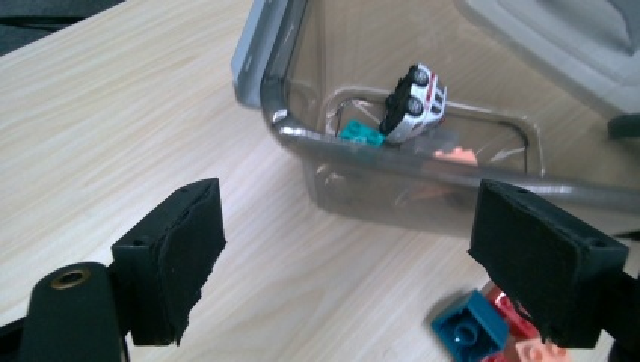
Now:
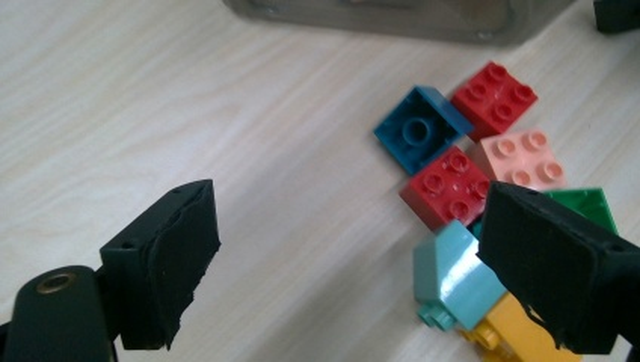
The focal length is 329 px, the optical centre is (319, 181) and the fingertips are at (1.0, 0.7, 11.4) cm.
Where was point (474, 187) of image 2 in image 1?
out of view
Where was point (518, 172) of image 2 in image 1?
out of view
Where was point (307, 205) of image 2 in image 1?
out of view
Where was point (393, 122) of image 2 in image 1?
[447, 324]
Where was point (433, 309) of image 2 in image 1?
out of view
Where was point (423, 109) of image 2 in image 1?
[470, 318]
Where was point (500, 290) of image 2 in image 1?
out of view
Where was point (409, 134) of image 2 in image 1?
[459, 334]
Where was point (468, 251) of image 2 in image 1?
out of view
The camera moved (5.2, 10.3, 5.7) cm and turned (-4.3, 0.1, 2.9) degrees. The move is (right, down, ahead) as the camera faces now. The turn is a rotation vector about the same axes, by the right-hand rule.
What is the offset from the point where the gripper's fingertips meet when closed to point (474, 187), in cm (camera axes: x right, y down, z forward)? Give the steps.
In image 1: out of view, so can't triangulate
Estimated depth ≈ 14.8 cm
Right of the camera = (x - centre x) · depth / focal length = (474 - 319) · 14.8 / 329 = 7.0 cm
Down from the camera = (y - centre y) · depth / focal length = (187 - 181) · 14.8 / 329 = 0.3 cm
Offset = (right, down, depth) - fingertips = (7.0, 0.3, 14.8) - (1.0, 0.7, 11.4) = (6.0, -0.4, 3.4) cm
Between the fingers? no
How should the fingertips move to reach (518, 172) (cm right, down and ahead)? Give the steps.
In image 1: out of view, so can't triangulate
Estimated depth ≈ 15.0 cm
Right of the camera = (x - centre x) · depth / focal length = (518 - 319) · 15.0 / 329 = 9.1 cm
Down from the camera = (y - centre y) · depth / focal length = (172 - 181) · 15.0 / 329 = -0.4 cm
Offset = (right, down, depth) - fingertips = (9.1, -0.4, 15.0) - (1.0, 0.7, 11.4) = (8.1, -1.1, 3.6) cm
Between the fingers? no
